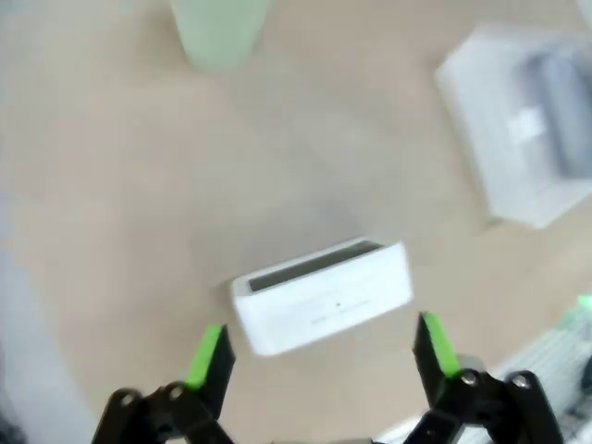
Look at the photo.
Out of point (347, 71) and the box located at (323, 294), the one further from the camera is point (347, 71).
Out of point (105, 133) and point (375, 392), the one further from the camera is point (375, 392).
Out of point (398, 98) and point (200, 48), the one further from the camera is point (398, 98).
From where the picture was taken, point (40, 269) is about 9.9 inches away.
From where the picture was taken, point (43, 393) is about 9.9 inches away.
